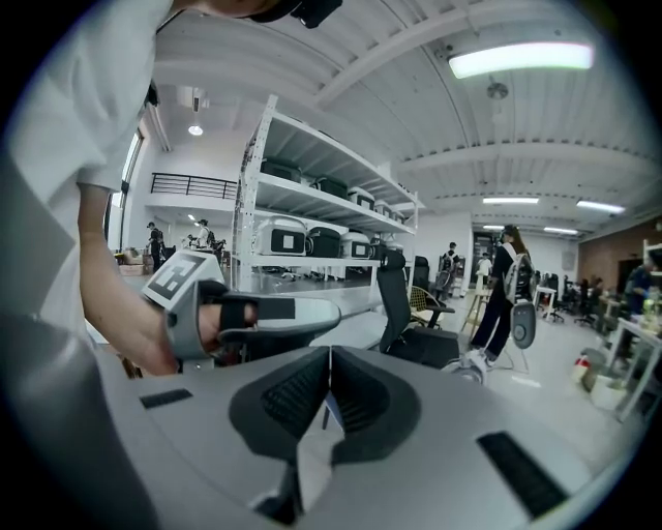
Find the distance between the spot at (459,146) and the camera.
5.6 feet

I want to know how far the spot at (435,154) is from the camera.
6.8 feet

Which would the camera see as farther away: the spot at (338,169) or the spot at (372,127)?
The spot at (372,127)

